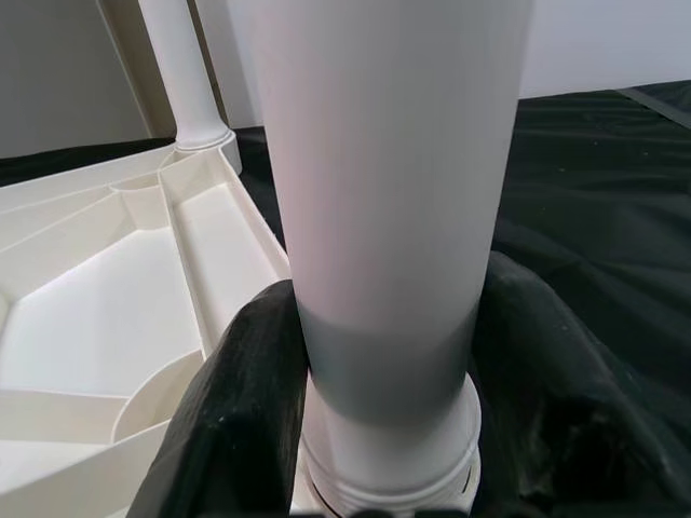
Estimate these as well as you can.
Estimate the camera's range to the leg @ 389,194. [cm] Number only. Answer: 5.9
Depth difference? point 181,173 vs. point 31,274. [cm] Number only. Answer: 4.8
I'm checking: point 417,304 further than 4cm from the camera? Answer: Yes
